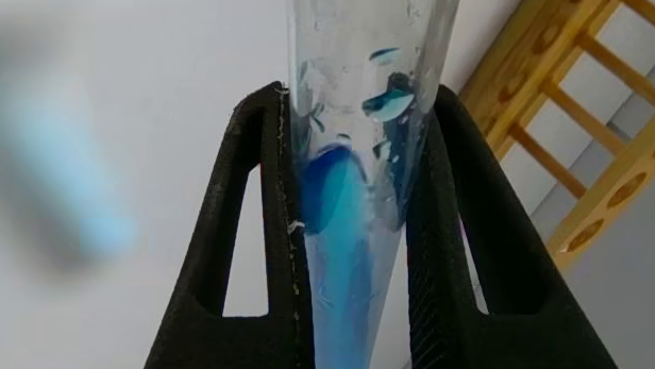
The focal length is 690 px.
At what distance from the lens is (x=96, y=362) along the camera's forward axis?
0.34 metres

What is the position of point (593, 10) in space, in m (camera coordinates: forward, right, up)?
(0.334, 0.128, 0.084)

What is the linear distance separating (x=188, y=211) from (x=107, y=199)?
0.146ft

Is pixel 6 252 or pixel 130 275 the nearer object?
pixel 6 252

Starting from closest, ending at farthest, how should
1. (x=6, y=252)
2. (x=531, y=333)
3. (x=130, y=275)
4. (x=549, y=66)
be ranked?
(x=531, y=333), (x=6, y=252), (x=130, y=275), (x=549, y=66)

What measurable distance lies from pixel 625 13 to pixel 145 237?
295 millimetres

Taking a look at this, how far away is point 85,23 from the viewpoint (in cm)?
18.9

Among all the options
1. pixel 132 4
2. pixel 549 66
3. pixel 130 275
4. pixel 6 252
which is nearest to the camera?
pixel 132 4

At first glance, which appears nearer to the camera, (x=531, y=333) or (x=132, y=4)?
(x=531, y=333)

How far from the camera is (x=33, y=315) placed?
0.28 m

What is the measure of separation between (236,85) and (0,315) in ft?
0.42

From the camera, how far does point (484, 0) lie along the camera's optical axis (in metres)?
0.30

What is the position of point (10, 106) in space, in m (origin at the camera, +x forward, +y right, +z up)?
(0.194, -0.092, 0.022)

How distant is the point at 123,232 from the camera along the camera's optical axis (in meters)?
0.27

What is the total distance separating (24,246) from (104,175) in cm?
3.8

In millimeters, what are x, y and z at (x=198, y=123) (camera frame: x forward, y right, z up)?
(253, -48, 23)

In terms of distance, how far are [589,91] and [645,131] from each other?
17.8 cm

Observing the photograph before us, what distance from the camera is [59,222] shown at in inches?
9.64

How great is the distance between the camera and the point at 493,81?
335 millimetres

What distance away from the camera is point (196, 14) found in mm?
212

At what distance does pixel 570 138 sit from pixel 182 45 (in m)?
0.36

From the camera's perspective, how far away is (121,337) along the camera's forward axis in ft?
1.10
